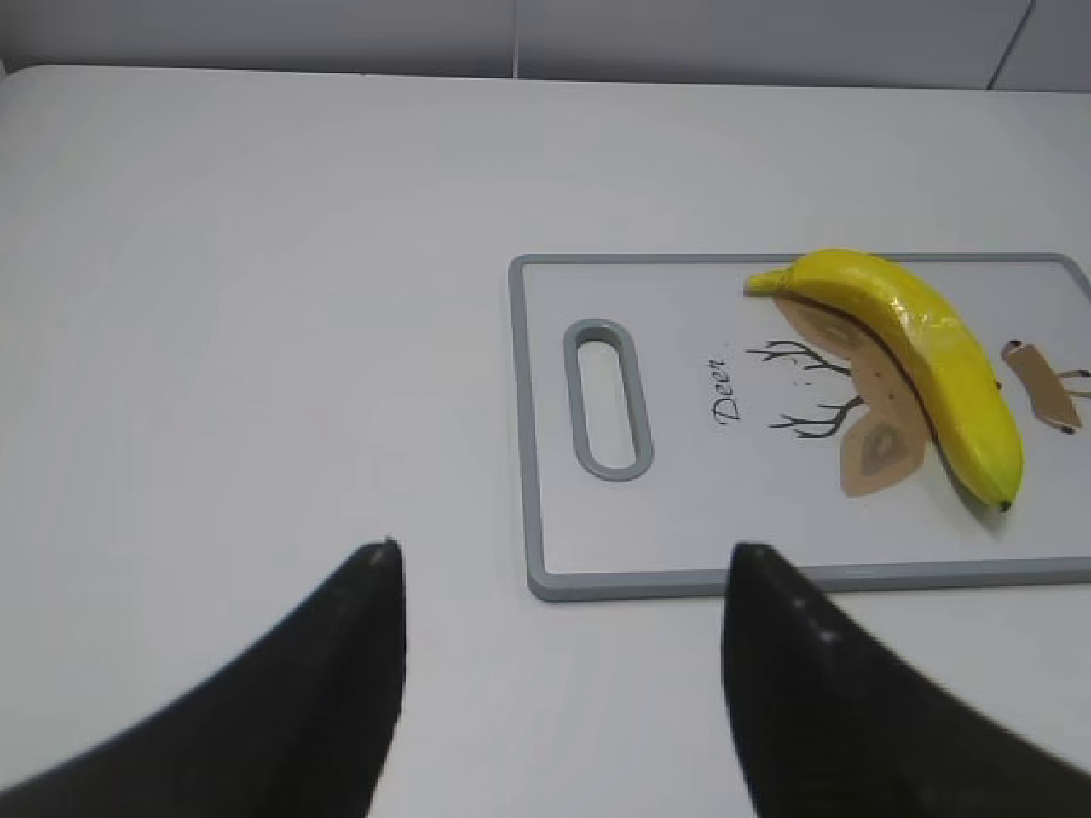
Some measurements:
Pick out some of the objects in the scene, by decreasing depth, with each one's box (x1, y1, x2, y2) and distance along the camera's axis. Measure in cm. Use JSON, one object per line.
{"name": "yellow banana", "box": [745, 249, 1023, 511], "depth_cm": 43.0}
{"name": "white cutting board", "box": [510, 254, 1091, 600], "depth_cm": 41.6}

